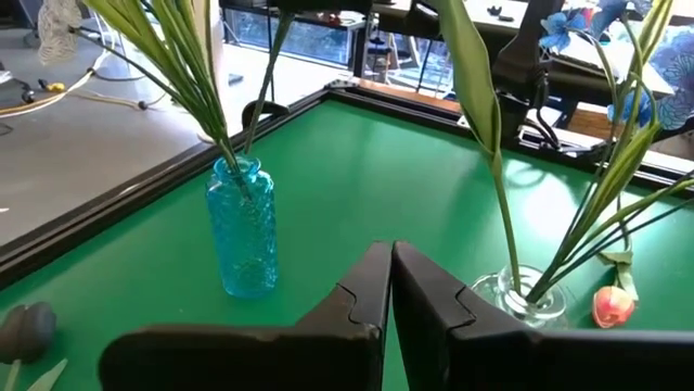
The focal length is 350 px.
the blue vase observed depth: 27.4 centimetres
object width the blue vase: 5.0 centimetres
